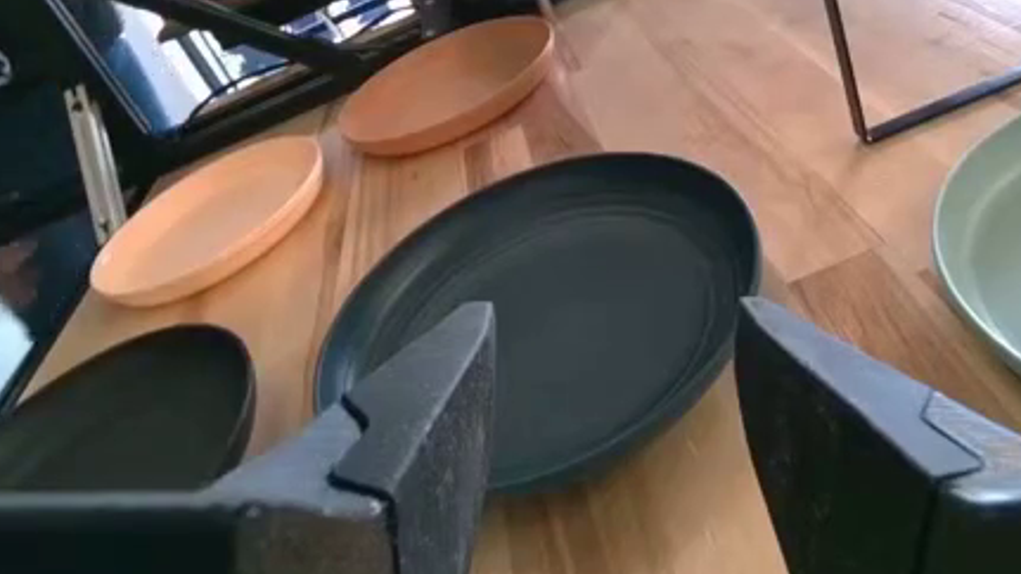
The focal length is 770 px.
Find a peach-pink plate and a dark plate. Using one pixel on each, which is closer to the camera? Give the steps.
Peach-pink plate: pixel (238, 202), depth ≈ 61.8 cm
Dark plate: pixel (602, 245), depth ≈ 37.0 cm
Compare the depths: 37.0 < 61.8
Closer to the camera: dark plate
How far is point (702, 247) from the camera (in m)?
0.336
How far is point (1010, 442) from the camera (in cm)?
6.7
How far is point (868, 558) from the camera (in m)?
0.071
